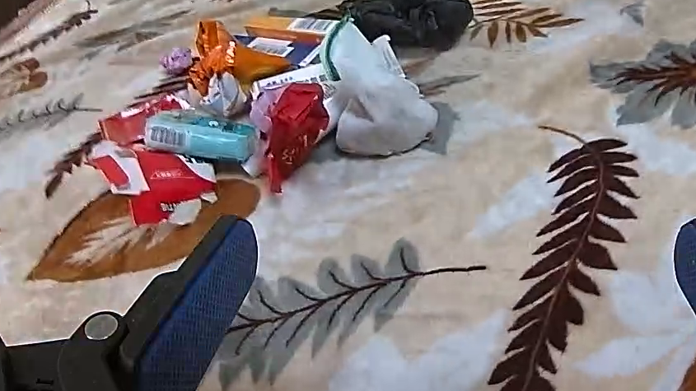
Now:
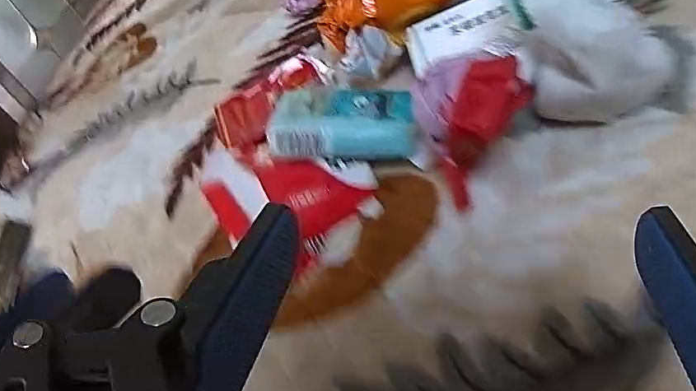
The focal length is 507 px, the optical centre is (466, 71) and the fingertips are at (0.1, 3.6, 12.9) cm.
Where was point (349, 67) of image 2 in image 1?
[208, 103]
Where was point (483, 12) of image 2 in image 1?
[308, 78]
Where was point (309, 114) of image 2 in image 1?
[176, 121]
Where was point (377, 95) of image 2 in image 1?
[226, 123]
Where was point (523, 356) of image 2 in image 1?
[309, 290]
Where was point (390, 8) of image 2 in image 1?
[245, 64]
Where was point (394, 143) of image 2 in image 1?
[233, 148]
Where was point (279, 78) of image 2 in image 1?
[154, 106]
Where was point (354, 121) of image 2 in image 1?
[208, 129]
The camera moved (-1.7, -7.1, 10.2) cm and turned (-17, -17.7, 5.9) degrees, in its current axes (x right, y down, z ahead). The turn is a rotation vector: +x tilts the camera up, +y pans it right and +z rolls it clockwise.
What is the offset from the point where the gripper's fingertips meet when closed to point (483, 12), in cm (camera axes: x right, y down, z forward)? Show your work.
Match in image 1: (308, 78)
Lens distortion: small
Without the rotation = (308, 78) rotated by (17, 17.7, -5.9) degrees = (461, -66)
Parallax in y = -66 - 12 = -78 px
Pixels from centre = -66 - 71 = -137 px
Depth = (focal length * move down - pixels from centre * move ahead) / parallax = (507 * (-7.1) - (-137) * 10.2) / (-78) = (-3599.7 - (-1397.4)) / (-78) = -2202.3 / (-78) = 28.2 cm
Right of the camera = (x - centre x) * depth / focal length = (483 - 466) * 28.2 / 507 = 0.9 cm
Down from the camera = (y - centre y) * depth / focal length = (12 - 71) * 28.2 / 507 = -3.3 cm
From the fingertips = (right, down, depth) - fingertips = (0.9, -3.3, 28.2) - (0.1, 3.6, 12.9) = (0.8, -6.9, 15.3) cm
Between the fingers? no
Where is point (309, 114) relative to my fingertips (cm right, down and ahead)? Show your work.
Match in image 1: (176, 121)
Lens distortion: too large to triangulate
Depth: about 24.9 cm
Right of the camera: about -8.0 cm
Down from the camera: about 2.2 cm
From the fingertips = (right, down, depth) - fingertips = (-8.0, 2.2, 24.9) - (0.1, 3.6, 12.9) = (-8.1, -1.4, 12.0) cm
Between the fingers? no
